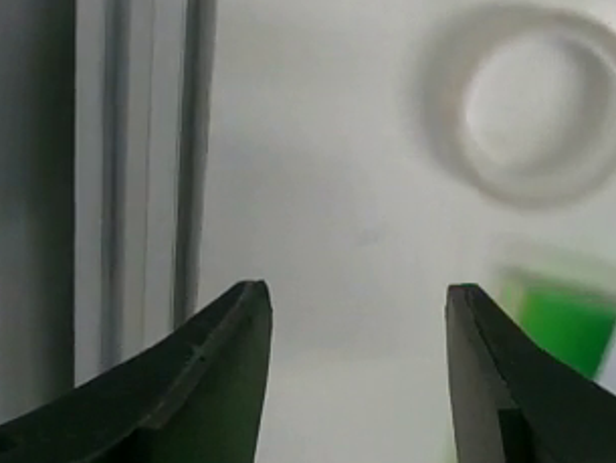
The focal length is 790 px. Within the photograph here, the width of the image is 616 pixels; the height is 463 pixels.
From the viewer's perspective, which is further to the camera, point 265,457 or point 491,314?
point 265,457

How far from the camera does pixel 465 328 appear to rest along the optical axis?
11.5 cm

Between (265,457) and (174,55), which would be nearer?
(174,55)

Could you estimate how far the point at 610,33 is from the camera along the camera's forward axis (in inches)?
7.69

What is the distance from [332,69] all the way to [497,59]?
0.146ft

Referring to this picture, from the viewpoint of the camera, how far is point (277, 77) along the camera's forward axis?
21.9cm

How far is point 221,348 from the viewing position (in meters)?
0.109

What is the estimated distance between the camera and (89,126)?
0.798 ft

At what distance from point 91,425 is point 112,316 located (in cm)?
18.2

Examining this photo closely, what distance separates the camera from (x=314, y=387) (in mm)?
247

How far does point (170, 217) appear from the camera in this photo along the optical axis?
24.3 cm

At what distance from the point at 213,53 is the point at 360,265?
0.073 m

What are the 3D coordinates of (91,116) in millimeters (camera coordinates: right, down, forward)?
(-64, -34, 242)

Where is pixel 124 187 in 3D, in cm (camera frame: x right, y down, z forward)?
(-5.5, -1.4, 24.6)

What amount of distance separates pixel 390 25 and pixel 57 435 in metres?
0.155

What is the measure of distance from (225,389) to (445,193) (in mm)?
124

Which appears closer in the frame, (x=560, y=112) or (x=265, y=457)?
(x=560, y=112)

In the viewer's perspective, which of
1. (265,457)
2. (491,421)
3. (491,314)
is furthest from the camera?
(265,457)

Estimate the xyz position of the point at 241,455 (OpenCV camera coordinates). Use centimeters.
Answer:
(-1.0, 3.3, 12.0)

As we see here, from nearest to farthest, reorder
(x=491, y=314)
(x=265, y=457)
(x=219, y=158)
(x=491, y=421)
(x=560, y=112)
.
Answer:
(x=491, y=421), (x=491, y=314), (x=560, y=112), (x=219, y=158), (x=265, y=457)

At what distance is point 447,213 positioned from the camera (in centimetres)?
22.0

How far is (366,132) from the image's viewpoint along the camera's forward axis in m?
0.218
